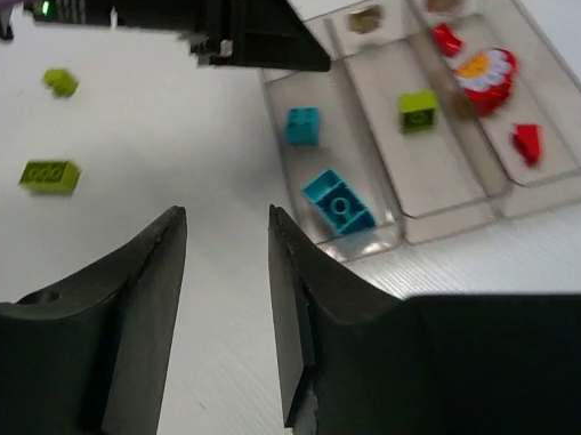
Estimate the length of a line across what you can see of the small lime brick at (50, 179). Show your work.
Actual size ≈ 3.7 cm
Edges: (50, 161), (50, 192)
Size in the image = 192 − 161 = 31 px
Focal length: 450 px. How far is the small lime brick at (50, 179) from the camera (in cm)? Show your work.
Distance = focal length × actual size ÷ size in the image = 450 × 3.7 ÷ 31 = 53.7 cm
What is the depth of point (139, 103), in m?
0.556
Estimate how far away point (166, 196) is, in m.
0.475
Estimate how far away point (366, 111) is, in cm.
45.1
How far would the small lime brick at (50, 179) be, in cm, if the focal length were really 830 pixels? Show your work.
Distance = focal length × actual size ÷ size in the image = 830 × 3.7 ÷ 31 = 99.1 cm
